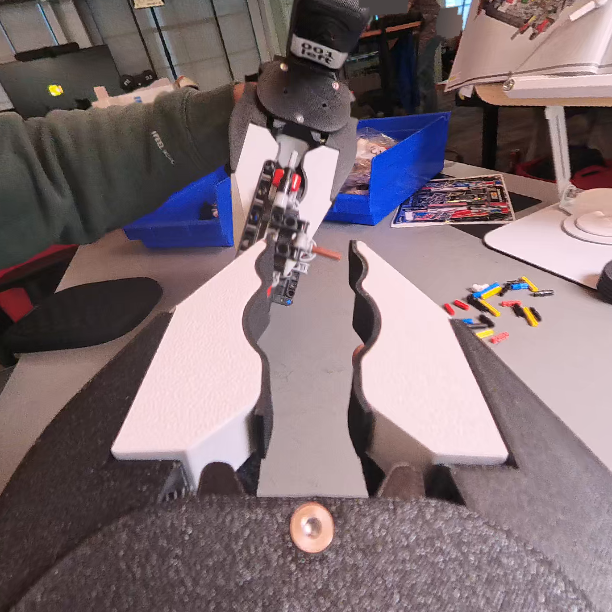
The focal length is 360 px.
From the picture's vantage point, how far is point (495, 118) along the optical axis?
7.214 feet

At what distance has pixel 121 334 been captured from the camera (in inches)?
16.82

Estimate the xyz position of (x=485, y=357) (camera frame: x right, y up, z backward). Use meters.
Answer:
(0.041, -0.011, -0.083)

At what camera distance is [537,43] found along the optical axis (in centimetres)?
33.4

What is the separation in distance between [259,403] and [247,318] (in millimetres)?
27

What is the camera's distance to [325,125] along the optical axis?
0.256m

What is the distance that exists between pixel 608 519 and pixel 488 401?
0.023 m

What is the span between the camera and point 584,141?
2.113 metres

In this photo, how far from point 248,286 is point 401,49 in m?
3.936

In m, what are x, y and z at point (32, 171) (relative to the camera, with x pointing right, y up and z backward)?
(-0.260, 0.130, -0.337)

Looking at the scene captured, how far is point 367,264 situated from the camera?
115 mm

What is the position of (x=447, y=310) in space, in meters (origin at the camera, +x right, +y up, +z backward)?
(0.133, -0.002, -0.339)

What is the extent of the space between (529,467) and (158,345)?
0.078 metres

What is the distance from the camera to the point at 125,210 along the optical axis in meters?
0.384

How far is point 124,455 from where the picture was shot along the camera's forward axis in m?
0.066

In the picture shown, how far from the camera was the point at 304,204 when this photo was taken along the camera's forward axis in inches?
9.89

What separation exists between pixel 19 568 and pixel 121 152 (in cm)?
37.7
